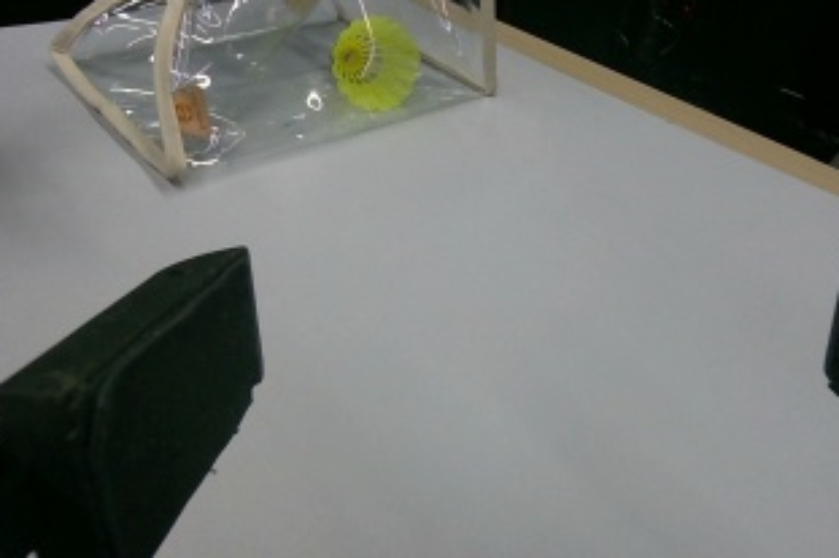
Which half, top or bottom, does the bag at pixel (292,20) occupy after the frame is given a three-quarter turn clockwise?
Bottom
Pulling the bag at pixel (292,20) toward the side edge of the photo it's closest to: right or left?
Left
